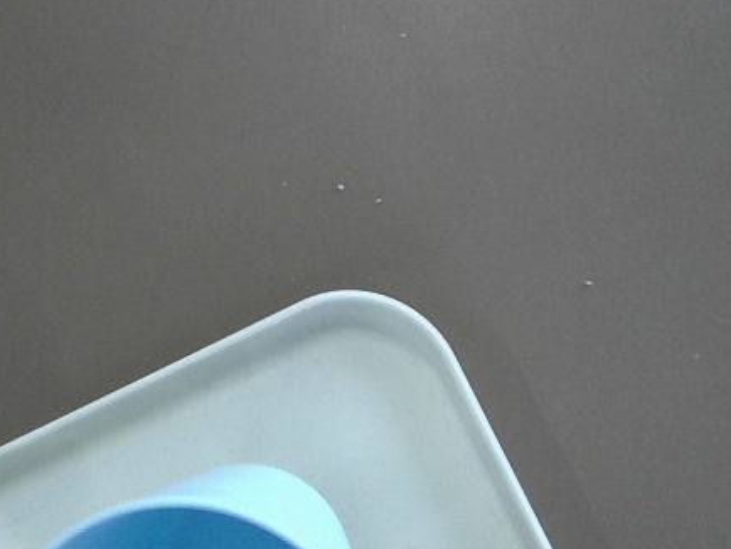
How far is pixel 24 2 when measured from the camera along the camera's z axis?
26.3cm

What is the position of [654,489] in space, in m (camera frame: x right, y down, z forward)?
(0.086, 0.064, 0.241)

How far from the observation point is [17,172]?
25.8cm

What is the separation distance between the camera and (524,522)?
23.8 centimetres

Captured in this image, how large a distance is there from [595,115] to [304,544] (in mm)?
157

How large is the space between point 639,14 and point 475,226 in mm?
85

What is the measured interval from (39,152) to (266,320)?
3.93 inches

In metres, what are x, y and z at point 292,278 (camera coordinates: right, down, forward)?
(-0.024, 0.001, 0.251)

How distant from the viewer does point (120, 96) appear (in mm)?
259

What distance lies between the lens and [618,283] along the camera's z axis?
24.6cm

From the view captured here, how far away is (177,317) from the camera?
0.826 feet

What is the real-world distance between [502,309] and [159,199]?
0.385 ft

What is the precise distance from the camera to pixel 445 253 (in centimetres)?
25.0

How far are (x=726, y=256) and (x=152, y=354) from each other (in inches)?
7.17

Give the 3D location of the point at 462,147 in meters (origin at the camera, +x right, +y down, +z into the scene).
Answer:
(0.031, -0.041, 0.252)

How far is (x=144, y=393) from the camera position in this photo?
24.5 centimetres

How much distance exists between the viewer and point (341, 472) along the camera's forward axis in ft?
0.80

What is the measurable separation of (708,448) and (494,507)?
0.07 m
